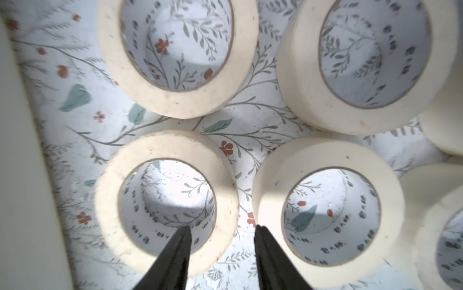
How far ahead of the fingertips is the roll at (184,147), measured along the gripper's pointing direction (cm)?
4.7 cm more.
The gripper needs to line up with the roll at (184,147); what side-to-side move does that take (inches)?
1.3 in to the left, roughly.
